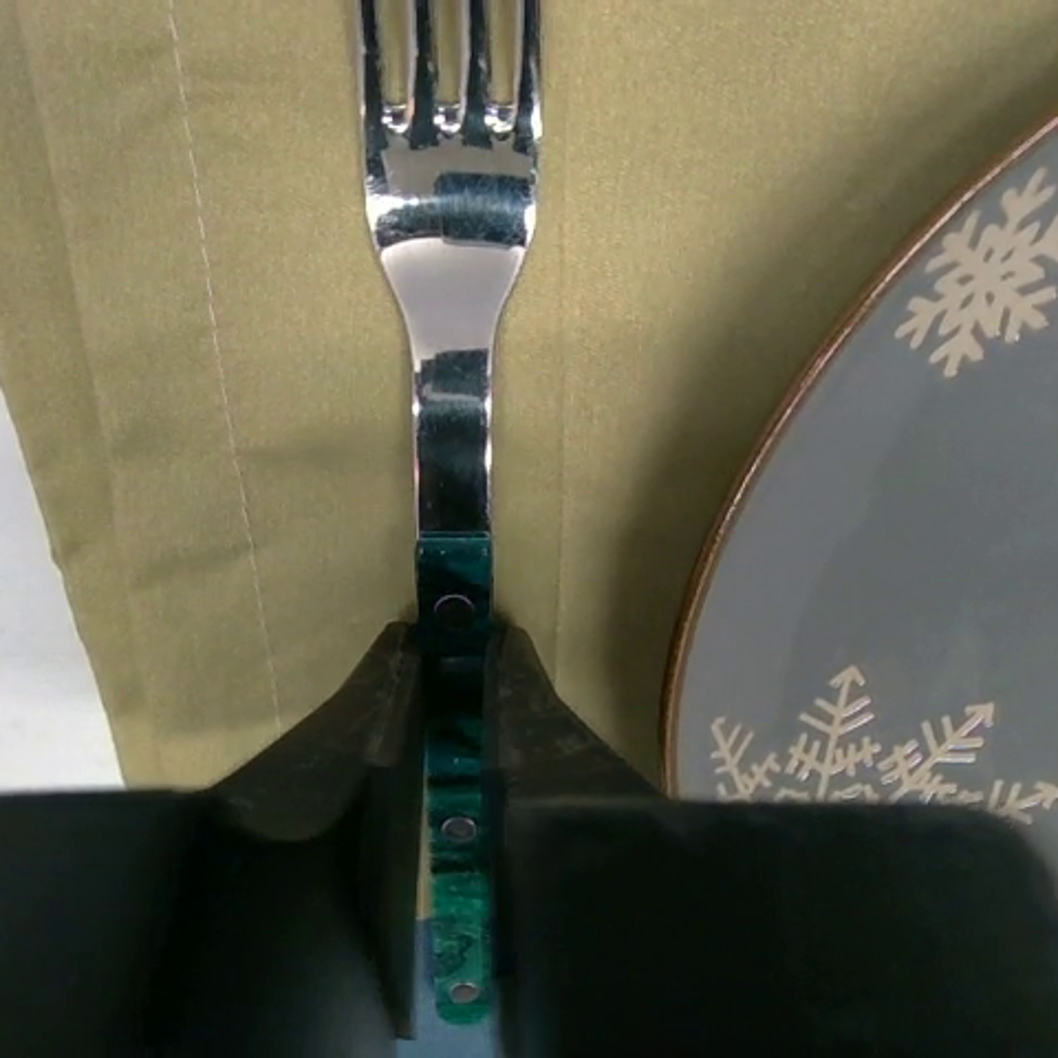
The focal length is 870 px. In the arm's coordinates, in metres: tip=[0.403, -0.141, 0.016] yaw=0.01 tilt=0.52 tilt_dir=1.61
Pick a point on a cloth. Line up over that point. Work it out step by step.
Cloth: pixel (148, 159)
Going straight down, the gripper lands at: (461, 635)
Offset right in the image ≈ -0.041 m
Offset up in the image ≈ 0.076 m
Image right, in the arm's axes = (cos(yaw), sin(yaw)) = (cos(0.01), sin(0.01)) = (1.000, 0.010)
Image up, in the arm's axes = (-sin(yaw), cos(yaw)) = (-0.010, 1.000)
Move = offset right * image right + offset up * image up = -0.041 * (1.000, 0.010) + 0.076 * (-0.010, 1.000) = (-0.042, 0.076) m
Goal = tip + move = (0.403, -0.141) + (-0.042, 0.076) = (0.361, -0.065) m
Length of the move = sqrt((-0.042)^2 + 0.076^2) = 0.087 m
Lined up to begin with (within 0.02 m)? 0.087 >= 0.02, so no
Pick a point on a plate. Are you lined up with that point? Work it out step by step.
Plate: pixel (942, 605)
Going straight down, the gripper lands at: (461, 635)
Offset right in the image ≈ 0.077 m
Offset up in the image ≈ 0.010 m
Image right, in the arm's axes = (cos(yaw), sin(yaw)) = (cos(0.01), sin(0.01)) = (1.000, 0.010)
Image up, in the arm's axes = (-sin(yaw), cos(yaw)) = (-0.010, 1.000)
Move = offset right * image right + offset up * image up = 0.077 * (1.000, 0.010) + 0.010 * (-0.010, 1.000) = (0.077, 0.011) m
Goal = tip + move = (0.403, -0.141) + (0.077, 0.011) = (0.480, -0.130) m
Length of the move = sqrt(0.077^2 + 0.011^2) = 0.078 m
Lined up (within 0.02 m)? 0.078 >= 0.02, so no
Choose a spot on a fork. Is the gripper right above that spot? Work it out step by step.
Fork: pixel (452, 166)
Going straight down, the gripper lands at: (461, 635)
Offset right in the image ≈ 0.001 m
Offset up in the image ≈ 0.075 m
Image right, in the arm's axes = (cos(yaw), sin(yaw)) = (cos(0.01), sin(0.01)) = (1.000, 0.010)
Image up, in the arm's axes = (-sin(yaw), cos(yaw)) = (-0.010, 1.000)
Move = offset right * image right + offset up * image up = 0.001 * (1.000, 0.010) + 0.075 * (-0.010, 1.000) = (0.000, 0.075) m
Goal = tip + move = (0.403, -0.141) + (0.000, 0.075) = (0.403, -0.066) m
Length of the move = sqrt(0.000^2 + 0.075^2) = 0.075 m
Lined up (within 0.02 m)? 0.075 >= 0.02, so no
